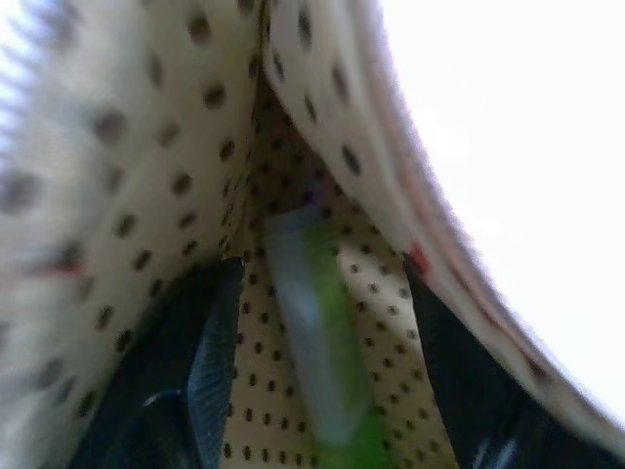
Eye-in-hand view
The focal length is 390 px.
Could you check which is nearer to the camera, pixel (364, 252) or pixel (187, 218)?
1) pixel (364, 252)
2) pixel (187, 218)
2) pixel (187, 218)

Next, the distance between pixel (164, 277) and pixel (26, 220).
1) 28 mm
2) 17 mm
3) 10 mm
1) 28 mm

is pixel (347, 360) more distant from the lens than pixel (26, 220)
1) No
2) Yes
2) Yes

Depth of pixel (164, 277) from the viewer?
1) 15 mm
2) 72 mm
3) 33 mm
2) 72 mm

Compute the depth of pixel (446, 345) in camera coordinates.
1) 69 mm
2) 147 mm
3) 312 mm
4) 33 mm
1) 69 mm

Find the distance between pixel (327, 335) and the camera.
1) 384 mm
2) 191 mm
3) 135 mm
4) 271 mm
3) 135 mm

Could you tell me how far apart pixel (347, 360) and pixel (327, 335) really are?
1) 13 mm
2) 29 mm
1) 13 mm

